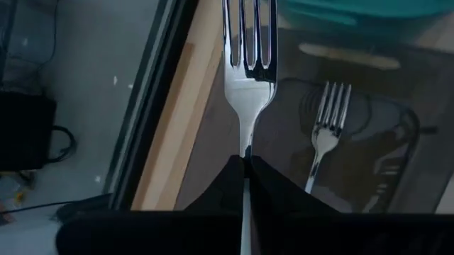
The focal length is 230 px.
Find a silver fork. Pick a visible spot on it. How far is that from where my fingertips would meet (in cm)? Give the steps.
Where the fingertips would meet: at (249, 169), depth ~ 11.0 cm
Silver fork: at (331, 115), depth ~ 19.1 cm
Forward = object depth - fingertip depth = 19.1 - 11.0 = 8.1 cm
Right of the fingertips ~ 7.6 cm
Down from the fingertips ~ -3.1 cm
Distance = sqrt(forward**2 + right**2 + down**2) = sqrt(8.1**2 + 7.6**2 + (-3.1)**2) = 11.5 cm
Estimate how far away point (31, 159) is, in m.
1.853
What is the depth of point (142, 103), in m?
0.266
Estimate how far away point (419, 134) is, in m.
0.166
